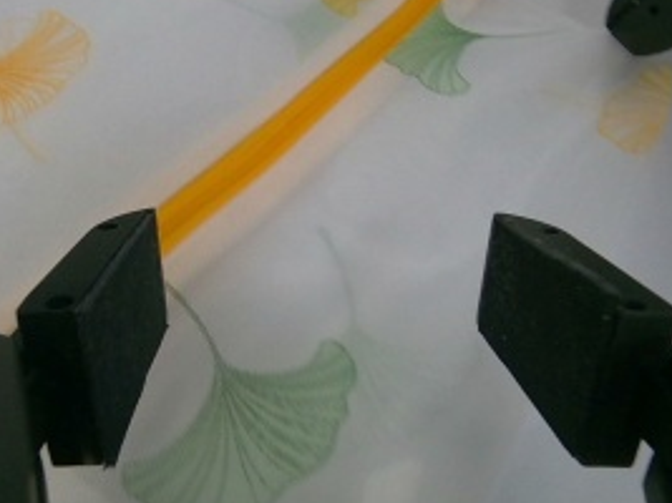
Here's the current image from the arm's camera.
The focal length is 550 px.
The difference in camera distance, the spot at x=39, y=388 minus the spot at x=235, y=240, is -3 inches.
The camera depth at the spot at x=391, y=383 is 5 inches.
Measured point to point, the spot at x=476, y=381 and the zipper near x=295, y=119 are 3 inches apart.
